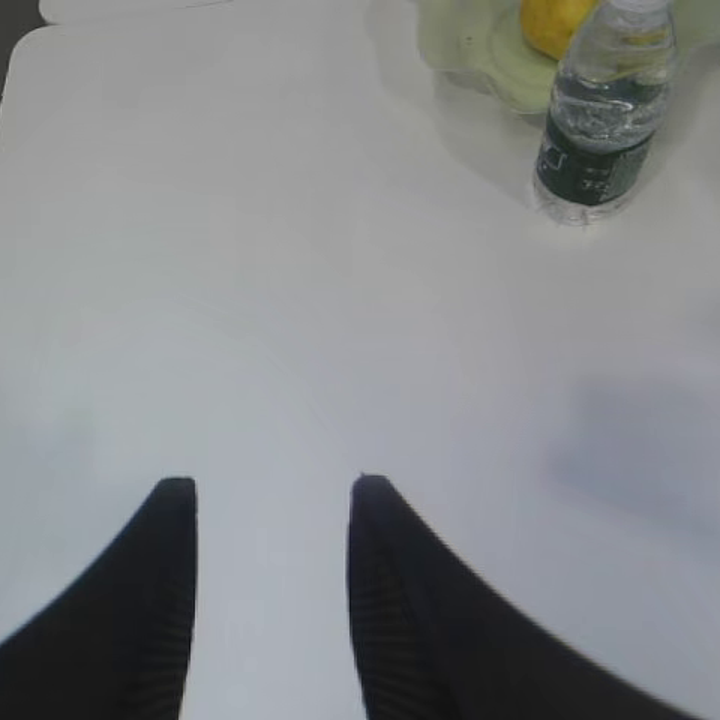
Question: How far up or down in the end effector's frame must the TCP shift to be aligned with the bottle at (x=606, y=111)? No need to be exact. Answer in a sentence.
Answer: The up/down move of the end effector in its own frame that lines it up with the bottle at (x=606, y=111) is 4cm up.

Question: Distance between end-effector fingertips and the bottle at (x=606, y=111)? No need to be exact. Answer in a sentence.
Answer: Measured from the fingertips, the bottle at (x=606, y=111) is 36cm away.

